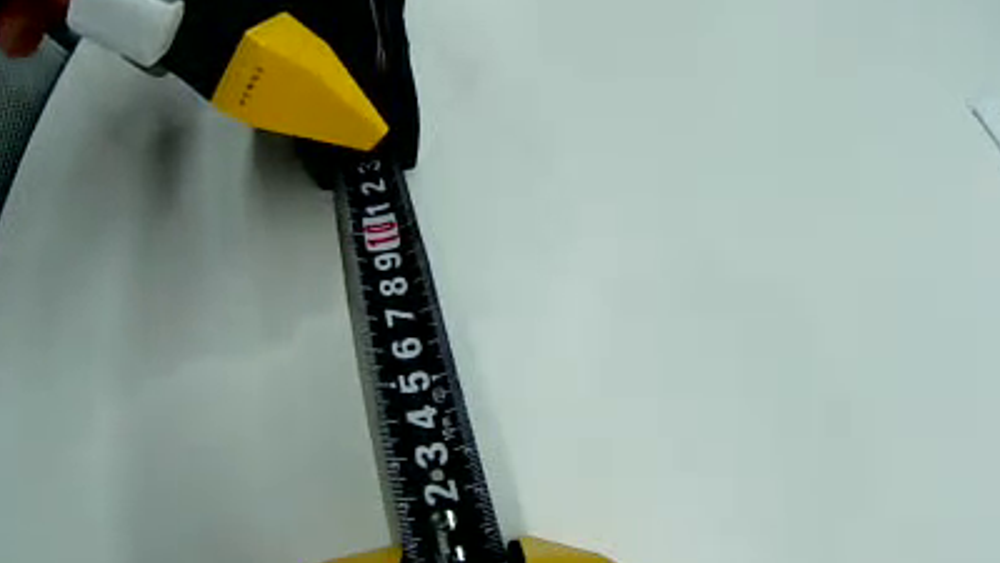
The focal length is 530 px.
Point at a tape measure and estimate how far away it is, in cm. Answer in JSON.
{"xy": [433, 471], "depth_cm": 11.9}
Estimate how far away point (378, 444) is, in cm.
13.9
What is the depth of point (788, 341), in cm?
14.5
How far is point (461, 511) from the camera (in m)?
0.115
